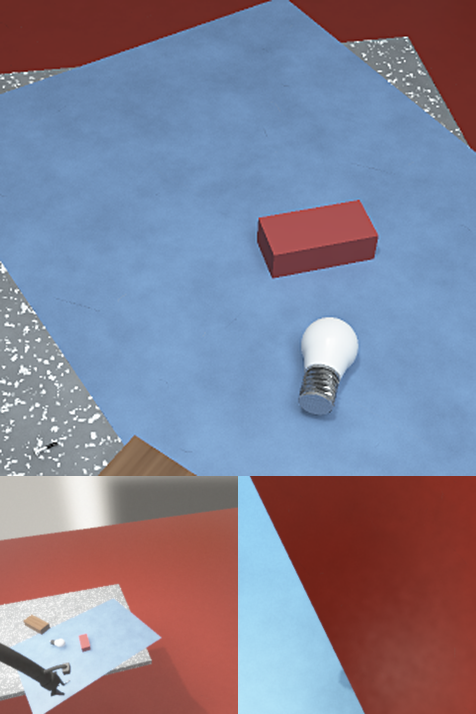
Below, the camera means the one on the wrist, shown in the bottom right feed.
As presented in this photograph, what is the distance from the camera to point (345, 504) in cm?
112.7

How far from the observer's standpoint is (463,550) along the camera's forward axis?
109.7cm

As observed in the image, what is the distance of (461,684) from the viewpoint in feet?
3.600

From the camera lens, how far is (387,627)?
1116mm

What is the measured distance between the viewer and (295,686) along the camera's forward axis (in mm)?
208

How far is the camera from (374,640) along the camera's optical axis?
1.119 metres

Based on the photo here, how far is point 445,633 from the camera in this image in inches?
43.36

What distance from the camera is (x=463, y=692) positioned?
109.7cm

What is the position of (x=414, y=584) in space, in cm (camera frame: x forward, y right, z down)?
(110.9, 12.6, -2.4)

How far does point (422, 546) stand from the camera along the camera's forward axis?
43.61 inches
